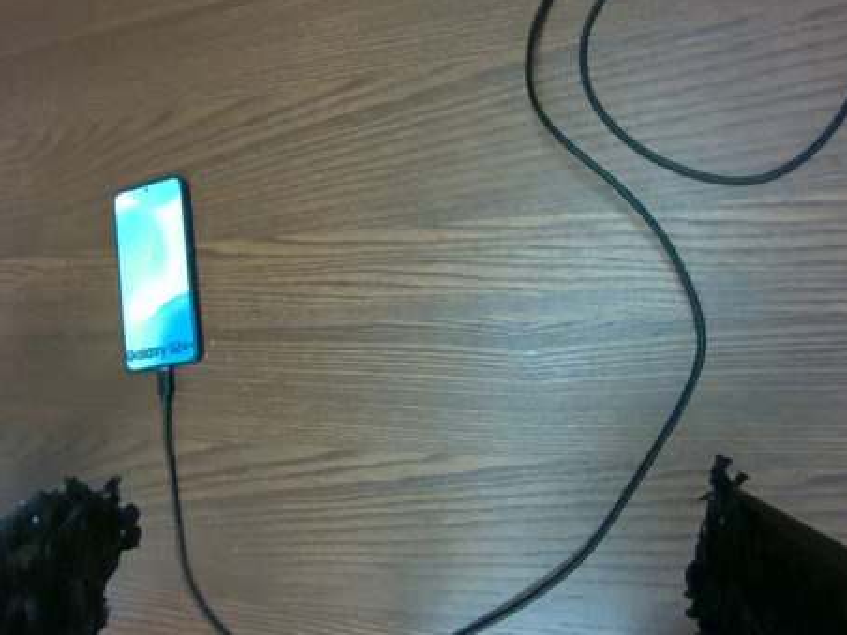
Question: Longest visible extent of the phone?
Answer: 15.6 centimetres

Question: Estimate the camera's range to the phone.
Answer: 51.6 centimetres

